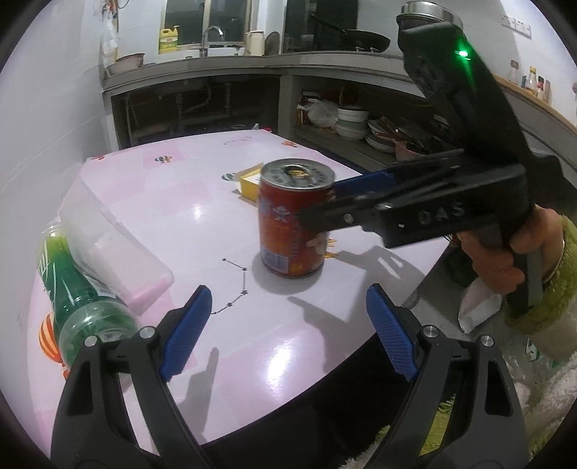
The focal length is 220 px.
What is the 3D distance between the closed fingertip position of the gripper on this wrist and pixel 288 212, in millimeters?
54

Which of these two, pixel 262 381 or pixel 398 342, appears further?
pixel 262 381

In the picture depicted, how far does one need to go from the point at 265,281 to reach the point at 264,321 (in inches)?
1.59

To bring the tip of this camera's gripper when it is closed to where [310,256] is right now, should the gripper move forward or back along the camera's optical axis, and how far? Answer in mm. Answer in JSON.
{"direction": "forward", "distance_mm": 52}

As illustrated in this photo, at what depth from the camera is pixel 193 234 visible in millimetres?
235

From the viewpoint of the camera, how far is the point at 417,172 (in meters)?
0.146

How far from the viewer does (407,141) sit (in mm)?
648

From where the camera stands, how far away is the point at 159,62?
3.417 ft

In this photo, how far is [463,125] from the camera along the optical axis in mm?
92

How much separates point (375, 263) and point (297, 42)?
5.742 feet

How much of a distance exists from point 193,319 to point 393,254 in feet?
0.701

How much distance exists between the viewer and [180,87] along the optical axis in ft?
3.167

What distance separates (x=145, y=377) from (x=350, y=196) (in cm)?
12.8

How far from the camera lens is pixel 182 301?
166 millimetres

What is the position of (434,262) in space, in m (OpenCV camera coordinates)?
(0.173, 0.040, 0.223)

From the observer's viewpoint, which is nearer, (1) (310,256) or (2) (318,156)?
(1) (310,256)

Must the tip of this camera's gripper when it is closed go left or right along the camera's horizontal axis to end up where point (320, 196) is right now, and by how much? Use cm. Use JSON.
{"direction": "right", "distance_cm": 2.1}

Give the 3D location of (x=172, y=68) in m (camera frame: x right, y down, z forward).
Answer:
(-0.603, -0.826, 0.791)

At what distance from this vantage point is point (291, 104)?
106.9 cm

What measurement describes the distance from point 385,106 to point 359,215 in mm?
1320

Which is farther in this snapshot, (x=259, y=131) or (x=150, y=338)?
(x=259, y=131)

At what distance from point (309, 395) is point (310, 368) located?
23mm

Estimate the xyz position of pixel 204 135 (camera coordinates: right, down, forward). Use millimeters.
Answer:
(-246, -269, 559)

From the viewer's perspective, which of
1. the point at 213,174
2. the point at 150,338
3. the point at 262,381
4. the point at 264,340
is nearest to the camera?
the point at 150,338

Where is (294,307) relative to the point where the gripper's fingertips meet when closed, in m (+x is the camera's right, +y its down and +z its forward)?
(0.004, 0.029, 0.042)

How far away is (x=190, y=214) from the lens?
26.3 cm

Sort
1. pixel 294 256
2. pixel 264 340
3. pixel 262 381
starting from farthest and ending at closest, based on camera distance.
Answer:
pixel 294 256 → pixel 264 340 → pixel 262 381
